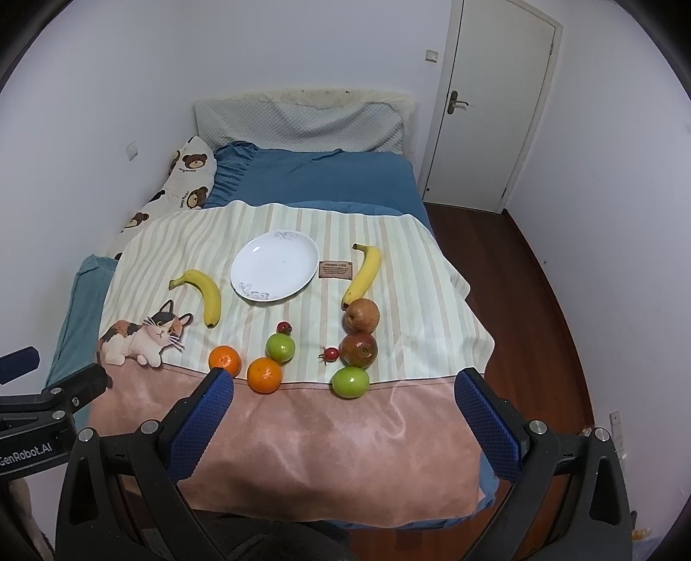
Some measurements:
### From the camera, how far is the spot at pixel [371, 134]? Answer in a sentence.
Measured from the camera, the spot at pixel [371, 134] is 1.49 m away.

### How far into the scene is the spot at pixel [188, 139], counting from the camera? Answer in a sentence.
The spot at pixel [188, 139] lies at roughly 1.33 m from the camera.

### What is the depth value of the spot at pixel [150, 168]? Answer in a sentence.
The spot at pixel [150, 168] sits 1.03 m from the camera.

